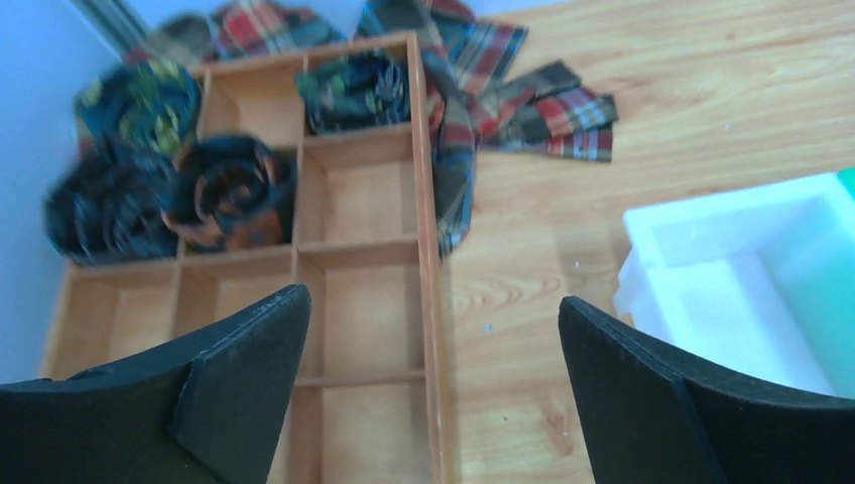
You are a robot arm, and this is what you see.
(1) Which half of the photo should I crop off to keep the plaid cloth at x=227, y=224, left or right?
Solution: right
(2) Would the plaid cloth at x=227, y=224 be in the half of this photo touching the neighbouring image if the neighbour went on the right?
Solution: no
